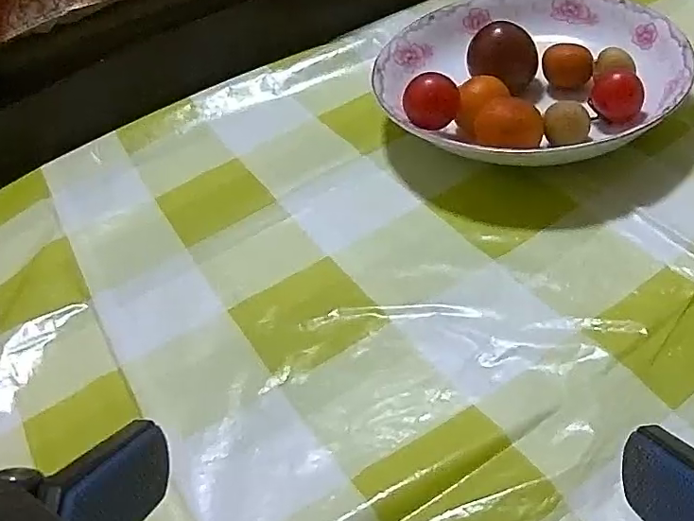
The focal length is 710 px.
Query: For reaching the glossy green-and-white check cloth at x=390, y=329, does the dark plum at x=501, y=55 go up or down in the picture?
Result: Down.
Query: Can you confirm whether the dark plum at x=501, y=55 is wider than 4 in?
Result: No.
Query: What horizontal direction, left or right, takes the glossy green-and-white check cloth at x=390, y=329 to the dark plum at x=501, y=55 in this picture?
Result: Right.
